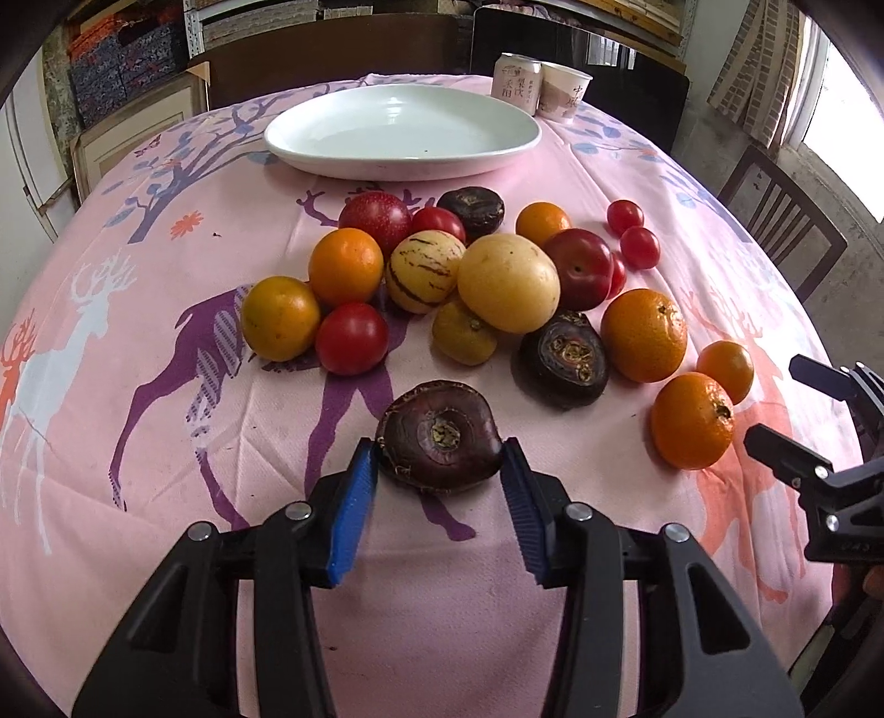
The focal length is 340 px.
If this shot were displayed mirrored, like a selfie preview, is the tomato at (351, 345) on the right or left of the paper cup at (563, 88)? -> right
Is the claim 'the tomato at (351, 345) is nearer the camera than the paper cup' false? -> no
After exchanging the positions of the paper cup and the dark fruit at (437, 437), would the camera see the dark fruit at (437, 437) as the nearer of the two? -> no
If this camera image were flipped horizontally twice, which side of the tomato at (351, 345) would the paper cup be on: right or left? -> right
